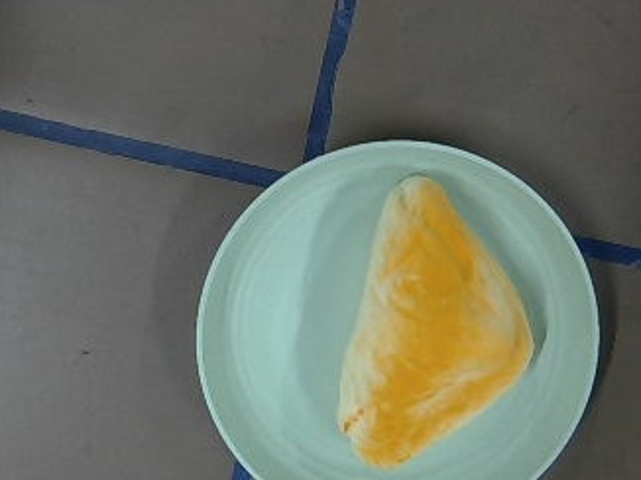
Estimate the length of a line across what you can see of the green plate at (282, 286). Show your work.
Actual size ≈ 20.1 cm
Edges: (197, 338), (596, 338)
Size in the image = 596 − 197 = 399 px
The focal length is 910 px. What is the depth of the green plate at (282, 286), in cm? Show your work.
Depth = focal length × actual size / size in the image = 910 × 20.1 / 399 = 45.8 cm
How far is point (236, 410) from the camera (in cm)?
46.3
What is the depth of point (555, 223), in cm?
44.8
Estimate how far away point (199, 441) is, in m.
0.479
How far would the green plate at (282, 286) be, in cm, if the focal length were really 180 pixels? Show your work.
Depth = focal length × actual size / size in the image = 180 × 20.1 / 399 = 9.1 cm
